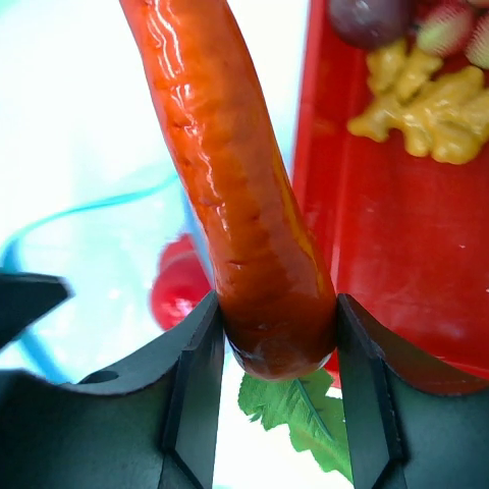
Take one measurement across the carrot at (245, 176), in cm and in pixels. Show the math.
Physical span ≈ 2.9 cm
Edge pixels: (187, 195), (282, 165)
Apparent span = sqrt((282 - 187)^2 + (195 - 165)^2) = 100 px
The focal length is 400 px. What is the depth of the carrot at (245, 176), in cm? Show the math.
Distance = focal length * physical span / apparent span = 400 * 2.9 / 100 = 11.6 cm
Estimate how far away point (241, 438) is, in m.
0.436
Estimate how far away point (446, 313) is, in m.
0.339
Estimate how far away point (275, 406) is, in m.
0.157
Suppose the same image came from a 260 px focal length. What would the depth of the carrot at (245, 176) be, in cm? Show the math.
Distance = focal length * physical span / apparent span = 260 * 2.9 / 100 = 7.5 cm
